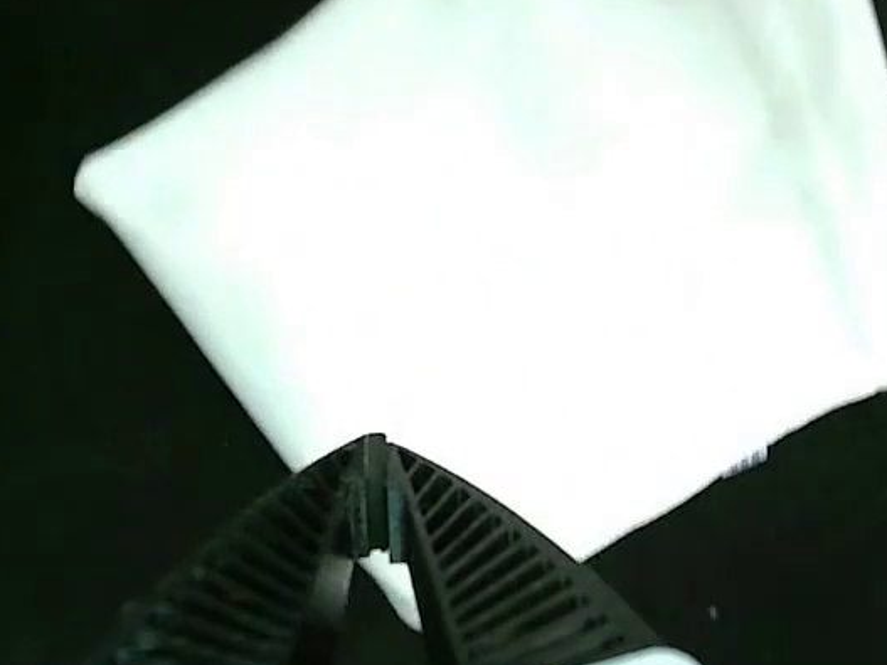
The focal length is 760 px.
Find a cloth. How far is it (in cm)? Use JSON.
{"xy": [593, 209], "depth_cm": 21.9}
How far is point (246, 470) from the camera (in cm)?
23.8
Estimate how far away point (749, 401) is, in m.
0.226
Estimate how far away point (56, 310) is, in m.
0.233
